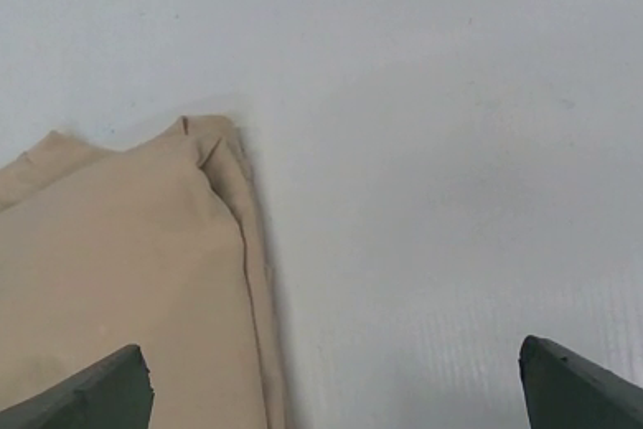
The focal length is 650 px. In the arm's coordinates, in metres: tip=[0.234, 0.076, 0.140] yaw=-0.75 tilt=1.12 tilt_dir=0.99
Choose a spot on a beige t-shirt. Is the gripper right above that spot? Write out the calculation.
Beige t-shirt: at (126, 279)
Going straight down, the gripper lands at: (440, 381)
Error right in the picture ≈ -0.156 m
Error up in the picture ≈ 0.053 m
Picture right, in the arm's axes = (cos(yaw), sin(yaw)) = (cos(-0.75), sin(-0.75)) = (0.732, -0.682)
Picture up, in the arm's axes = (-sin(yaw), cos(yaw)) = (0.682, 0.732)
Move = error right × picture right + error up × picture up = -0.156 × (0.732, -0.682) + 0.053 × (0.682, 0.732) = (-0.078, 0.145) m
Target = tip + move = (0.234, 0.076) + (-0.078, 0.145) = (0.156, 0.221) m
Distance to move = √((-0.078)² + 0.145²) = 0.165 m
Lined up (within 0.02 m)? 0.165 ≥ 0.02, so no
